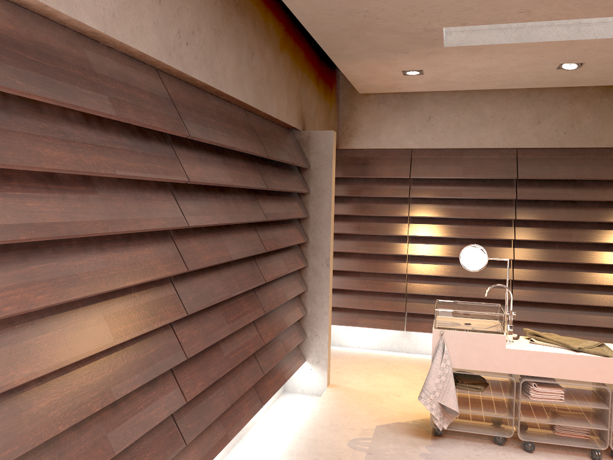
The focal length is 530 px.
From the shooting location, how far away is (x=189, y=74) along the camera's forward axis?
2.36 metres

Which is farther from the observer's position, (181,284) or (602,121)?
(602,121)

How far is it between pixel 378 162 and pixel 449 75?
4.10 feet

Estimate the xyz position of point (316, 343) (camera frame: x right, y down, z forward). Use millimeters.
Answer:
(82, 890, 4167)

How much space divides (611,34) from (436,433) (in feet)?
8.85

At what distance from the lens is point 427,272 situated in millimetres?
5183

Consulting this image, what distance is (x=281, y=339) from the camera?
3720 millimetres

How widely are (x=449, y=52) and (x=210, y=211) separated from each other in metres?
2.16

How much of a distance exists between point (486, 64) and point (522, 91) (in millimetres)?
1205

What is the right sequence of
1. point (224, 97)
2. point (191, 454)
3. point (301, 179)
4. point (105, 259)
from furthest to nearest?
point (301, 179), point (224, 97), point (191, 454), point (105, 259)

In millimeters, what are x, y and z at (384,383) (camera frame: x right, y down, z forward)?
(631, 1240, 4288)

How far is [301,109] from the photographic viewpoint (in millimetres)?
4088

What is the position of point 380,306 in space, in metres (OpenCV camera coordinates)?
(0.74, 0.77, 5.32)

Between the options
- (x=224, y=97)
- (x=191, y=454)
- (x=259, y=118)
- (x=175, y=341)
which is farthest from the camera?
(x=259, y=118)

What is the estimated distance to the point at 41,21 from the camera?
5.28 feet

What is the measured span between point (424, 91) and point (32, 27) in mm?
4192

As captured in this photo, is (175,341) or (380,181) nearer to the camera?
(175,341)

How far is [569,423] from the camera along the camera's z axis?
3.10 m

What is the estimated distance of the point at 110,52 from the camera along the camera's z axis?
1.93 m

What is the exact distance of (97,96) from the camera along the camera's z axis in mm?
1686

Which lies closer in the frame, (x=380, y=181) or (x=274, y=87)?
(x=274, y=87)

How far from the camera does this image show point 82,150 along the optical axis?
5.37 ft

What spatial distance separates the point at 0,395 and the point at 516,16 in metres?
2.98
